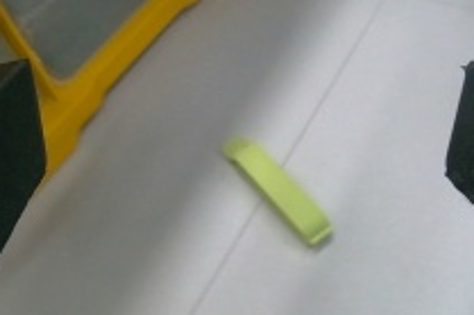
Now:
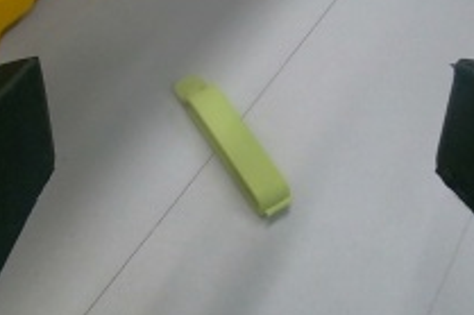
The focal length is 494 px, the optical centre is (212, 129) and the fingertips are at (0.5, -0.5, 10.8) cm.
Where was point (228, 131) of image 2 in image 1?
[270, 178]
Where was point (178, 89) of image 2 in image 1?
[224, 150]
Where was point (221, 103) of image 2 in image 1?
[262, 155]
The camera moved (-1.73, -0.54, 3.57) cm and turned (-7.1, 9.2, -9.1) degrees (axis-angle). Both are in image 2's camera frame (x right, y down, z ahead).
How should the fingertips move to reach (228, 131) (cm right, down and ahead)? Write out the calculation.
Match in image 1: (270, 178)
Lens distortion: small
Without the rotation = (270, 178) rotated by (7.1, -9.2, 9.1) degrees = (187, 119)
Disparity in x = 187 − 228 = -41 px
Pixels from centre = 187 − 212 = -25 px
Depth = (focal length × move right − pixels from centre × move ahead) ÷ disparity = (494 × (-1.73) − (-25) × 3.57) ÷ (-41) = (-854.62 − (-89.25)) ÷ (-41) = -765.37 ÷ (-41) = 18.7 cm
Right of the camera = (x − centre x) × depth ÷ focal length = (228 − 212) × 18.7 ÷ 494 = 0.6 cm
Down from the camera = (y − centre y) × depth ÷ focal length = (131 − 129) × 18.7 ÷ 494 = 0.1 cm
From the fingertips = (right, down, depth) − fingertips = (0.6, 0.1, 18.7) − (0.5, -0.5, 10.8) = (0.1, 0.6, 7.9) cm
Between the fingers? no
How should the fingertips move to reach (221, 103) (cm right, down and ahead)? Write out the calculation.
Match in image 1: (262, 155)
Lens distortion: small
Without the rotation = (262, 155) rotated by (7.1, -9.2, 9.1) degrees = (183, 95)
Disparity in x = 183 − 221 = -38 px
Pixels from centre = 183 − 212 = -29 px
Depth = (focal length × move right − pixels from centre × move ahead) ÷ disparity = (494 × (-1.73) − (-29) × 3.57) ÷ (-38) = (-854.62 − (-103.53)) ÷ (-38) = -751.09 ÷ (-38) = 19.8 cm
Right of the camera = (x − centre x) × depth ÷ focal length = (221 − 212) × 19.8 ÷ 494 = 0.4 cm
Down from the camera = (y − centre y) × depth ÷ focal length = (103 − 129) × 19.8 ÷ 494 = -1.0 cm
From the fingertips = (right, down, depth) − fingertips = (0.4, -1.0, 19.8) − (0.5, -0.5, 10.8) = (-0.1, -0.5, 9.0) cm
Between the fingers? no
